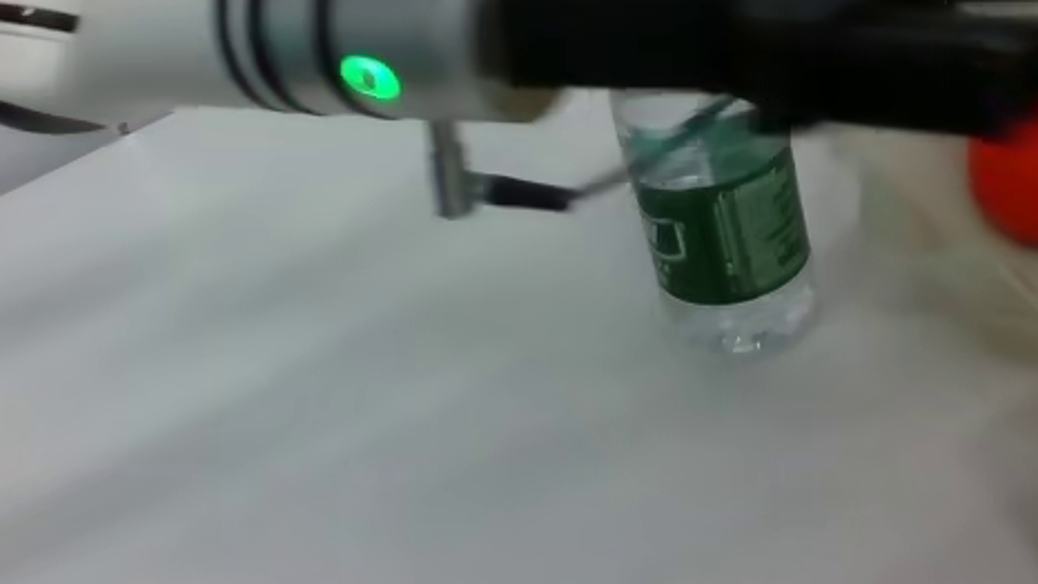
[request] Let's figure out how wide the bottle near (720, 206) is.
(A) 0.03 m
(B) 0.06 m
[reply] B
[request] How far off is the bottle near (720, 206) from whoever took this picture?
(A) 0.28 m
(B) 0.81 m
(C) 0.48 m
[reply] C
